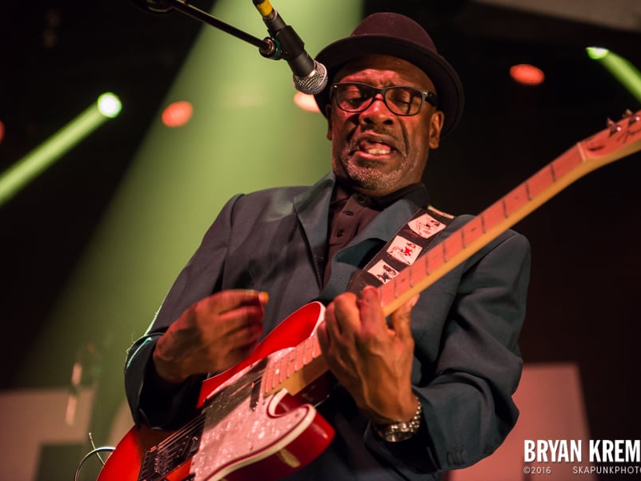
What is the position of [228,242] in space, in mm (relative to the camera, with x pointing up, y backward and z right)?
(-6, -2349, -321)

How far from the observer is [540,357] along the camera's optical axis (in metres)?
3.54

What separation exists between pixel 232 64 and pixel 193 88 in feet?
1.04

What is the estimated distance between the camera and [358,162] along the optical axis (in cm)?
237

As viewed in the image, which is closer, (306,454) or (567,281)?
(306,454)

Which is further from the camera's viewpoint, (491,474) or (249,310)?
(491,474)

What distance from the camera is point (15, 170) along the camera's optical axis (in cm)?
480

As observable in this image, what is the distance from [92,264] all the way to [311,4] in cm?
220

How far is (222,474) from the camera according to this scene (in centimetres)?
153

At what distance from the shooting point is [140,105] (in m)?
4.73

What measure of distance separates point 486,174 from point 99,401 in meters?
2.63

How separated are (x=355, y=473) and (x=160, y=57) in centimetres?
376

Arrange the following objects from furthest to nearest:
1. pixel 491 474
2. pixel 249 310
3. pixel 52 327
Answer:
pixel 52 327 > pixel 491 474 > pixel 249 310

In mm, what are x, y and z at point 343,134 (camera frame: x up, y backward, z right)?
(387, -2462, 85)

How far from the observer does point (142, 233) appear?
430cm

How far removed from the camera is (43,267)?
4605 millimetres

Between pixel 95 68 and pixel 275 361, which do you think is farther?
pixel 95 68

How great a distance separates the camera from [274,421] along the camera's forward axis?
4.94ft

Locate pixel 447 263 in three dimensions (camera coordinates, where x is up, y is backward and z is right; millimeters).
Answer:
(-51, -1485, 282)

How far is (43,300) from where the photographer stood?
4.48 m

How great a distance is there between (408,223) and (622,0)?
2.58 m

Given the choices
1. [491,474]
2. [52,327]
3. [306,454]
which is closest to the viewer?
[306,454]

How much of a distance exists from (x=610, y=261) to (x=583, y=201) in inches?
15.7
